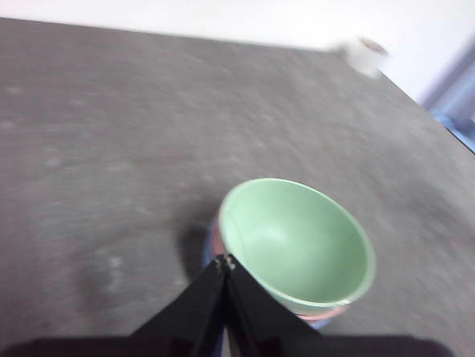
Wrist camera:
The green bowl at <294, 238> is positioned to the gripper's right.
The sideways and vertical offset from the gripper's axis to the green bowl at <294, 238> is 81 mm right and 126 mm down.
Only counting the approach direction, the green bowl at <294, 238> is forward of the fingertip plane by 263 mm.
